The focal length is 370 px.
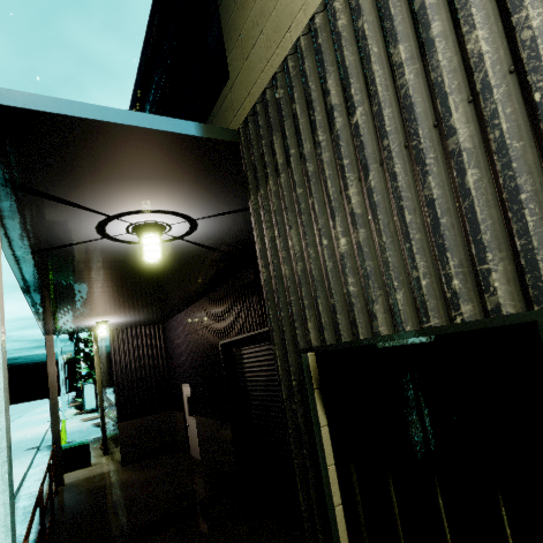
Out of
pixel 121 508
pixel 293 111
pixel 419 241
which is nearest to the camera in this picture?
pixel 419 241

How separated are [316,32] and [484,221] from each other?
1.63 meters

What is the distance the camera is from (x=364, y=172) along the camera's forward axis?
1963 mm

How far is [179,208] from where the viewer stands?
4.46 metres

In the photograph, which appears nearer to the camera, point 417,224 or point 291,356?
point 417,224

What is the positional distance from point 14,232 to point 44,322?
6.94 m

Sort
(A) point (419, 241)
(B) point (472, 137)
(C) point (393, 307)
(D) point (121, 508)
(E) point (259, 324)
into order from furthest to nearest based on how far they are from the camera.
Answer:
(D) point (121, 508) > (E) point (259, 324) > (C) point (393, 307) > (A) point (419, 241) > (B) point (472, 137)

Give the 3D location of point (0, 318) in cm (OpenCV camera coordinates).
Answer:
(-160, 29, 226)

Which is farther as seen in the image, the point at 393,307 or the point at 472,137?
the point at 393,307

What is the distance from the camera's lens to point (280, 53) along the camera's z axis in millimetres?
2662

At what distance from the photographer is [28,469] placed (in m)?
17.1

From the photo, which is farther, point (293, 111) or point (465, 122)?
point (293, 111)

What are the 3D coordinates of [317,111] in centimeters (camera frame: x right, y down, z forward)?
(29, -97, 231)

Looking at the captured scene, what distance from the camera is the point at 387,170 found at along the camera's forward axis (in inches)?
71.7

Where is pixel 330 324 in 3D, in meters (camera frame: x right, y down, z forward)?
(0.37, 0.33, 2.26)

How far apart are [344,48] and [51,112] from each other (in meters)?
1.98

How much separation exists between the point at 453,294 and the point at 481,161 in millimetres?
531

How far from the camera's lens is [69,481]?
1226cm

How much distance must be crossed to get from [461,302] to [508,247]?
0.29 m

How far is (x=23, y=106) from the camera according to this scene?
2580 mm

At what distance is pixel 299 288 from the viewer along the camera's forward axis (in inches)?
101

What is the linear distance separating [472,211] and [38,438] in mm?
33544

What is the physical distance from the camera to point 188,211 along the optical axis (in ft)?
15.1
